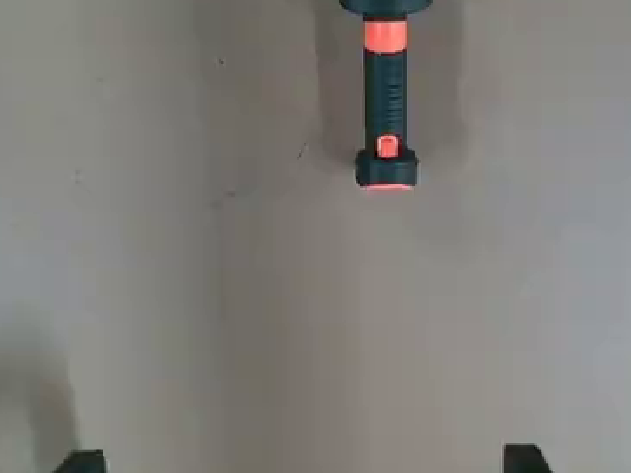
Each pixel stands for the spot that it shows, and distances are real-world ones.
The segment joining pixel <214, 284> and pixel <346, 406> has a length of 16.4 centimeters.
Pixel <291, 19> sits 54.7 centimeters from the camera.
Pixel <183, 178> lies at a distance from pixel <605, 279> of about 37.9 centimeters.
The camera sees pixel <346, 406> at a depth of 61.9 centimeters.
